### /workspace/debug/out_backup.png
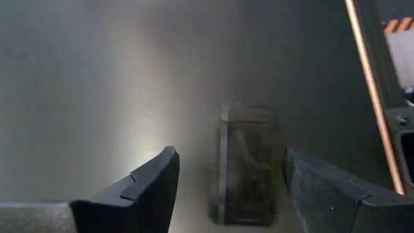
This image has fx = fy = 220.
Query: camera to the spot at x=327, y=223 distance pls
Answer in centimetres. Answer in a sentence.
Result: The camera's distance to the spot at x=327, y=223 comes out to 7.0 cm.
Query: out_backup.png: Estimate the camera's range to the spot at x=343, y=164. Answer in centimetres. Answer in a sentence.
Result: Along the camera's viewing axis, the spot at x=343, y=164 is 17.5 cm out.
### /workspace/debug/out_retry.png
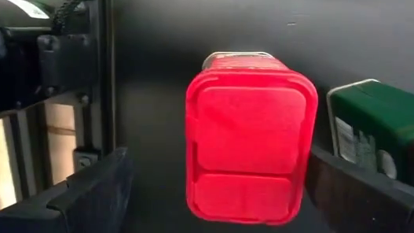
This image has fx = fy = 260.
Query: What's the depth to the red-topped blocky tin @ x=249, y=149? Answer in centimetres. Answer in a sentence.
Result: The red-topped blocky tin @ x=249, y=149 lies at roughly 9.1 cm from the camera.
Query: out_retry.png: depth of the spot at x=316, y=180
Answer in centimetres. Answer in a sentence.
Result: From the lens, the spot at x=316, y=180 is about 9.6 cm away.
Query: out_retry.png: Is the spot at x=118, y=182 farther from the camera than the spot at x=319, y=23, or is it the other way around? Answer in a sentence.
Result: When the spot at x=118, y=182 and the spot at x=319, y=23 are compared by camera distance, the farther is the spot at x=319, y=23.
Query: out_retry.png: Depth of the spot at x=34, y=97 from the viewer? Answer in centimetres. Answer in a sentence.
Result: Looking through the camera, the spot at x=34, y=97 is about 12.2 cm away.
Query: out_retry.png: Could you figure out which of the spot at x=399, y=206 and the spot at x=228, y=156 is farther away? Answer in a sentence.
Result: As for the spot at x=399, y=206 and the spot at x=228, y=156, the farther away is the spot at x=228, y=156.
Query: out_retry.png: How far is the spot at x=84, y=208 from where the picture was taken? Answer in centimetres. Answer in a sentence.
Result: The range from the camera to the spot at x=84, y=208 is 6.5 cm.
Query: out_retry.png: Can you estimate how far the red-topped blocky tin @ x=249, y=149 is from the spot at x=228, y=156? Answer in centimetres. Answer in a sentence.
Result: In the real scene, the spot at x=228, y=156 and the red-topped blocky tin @ x=249, y=149 are separated by 0.8 cm, point to point.
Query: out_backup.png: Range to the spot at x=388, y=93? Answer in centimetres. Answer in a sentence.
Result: The camera's distance to the spot at x=388, y=93 comes out to 18.1 cm.
